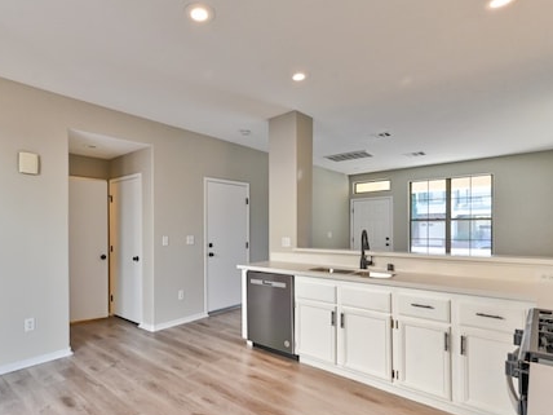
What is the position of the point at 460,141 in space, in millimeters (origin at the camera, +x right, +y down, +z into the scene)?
(2780, -989, 5720)

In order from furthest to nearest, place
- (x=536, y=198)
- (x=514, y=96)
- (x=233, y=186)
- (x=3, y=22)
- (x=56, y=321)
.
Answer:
1. (x=536, y=198)
2. (x=233, y=186)
3. (x=514, y=96)
4. (x=56, y=321)
5. (x=3, y=22)

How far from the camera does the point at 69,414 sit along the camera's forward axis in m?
2.04

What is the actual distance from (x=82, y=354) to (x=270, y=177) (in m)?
2.87

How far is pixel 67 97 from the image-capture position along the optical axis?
3.24 m

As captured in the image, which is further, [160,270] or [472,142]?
[472,142]

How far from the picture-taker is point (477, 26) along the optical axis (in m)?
2.53

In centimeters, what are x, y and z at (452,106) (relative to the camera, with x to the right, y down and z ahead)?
(190, -110, 411)

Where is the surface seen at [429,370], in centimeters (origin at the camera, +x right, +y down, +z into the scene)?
(108, 120, 251)

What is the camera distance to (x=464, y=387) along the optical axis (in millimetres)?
2369

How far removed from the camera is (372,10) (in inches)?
89.3

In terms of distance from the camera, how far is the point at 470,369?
2360mm

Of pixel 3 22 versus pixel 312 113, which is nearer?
pixel 3 22

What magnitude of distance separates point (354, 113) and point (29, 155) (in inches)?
140

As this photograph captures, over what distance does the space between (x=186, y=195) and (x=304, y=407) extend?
3.00 meters

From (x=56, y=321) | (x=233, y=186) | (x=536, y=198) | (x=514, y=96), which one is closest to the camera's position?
(x=56, y=321)

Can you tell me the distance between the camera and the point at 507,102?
4.04 m

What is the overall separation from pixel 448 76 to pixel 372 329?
2340mm

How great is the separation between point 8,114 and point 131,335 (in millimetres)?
2680

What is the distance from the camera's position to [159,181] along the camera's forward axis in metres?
4.09

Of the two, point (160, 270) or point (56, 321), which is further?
point (160, 270)

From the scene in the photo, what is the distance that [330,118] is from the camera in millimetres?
4323

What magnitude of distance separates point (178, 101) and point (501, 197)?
6293mm
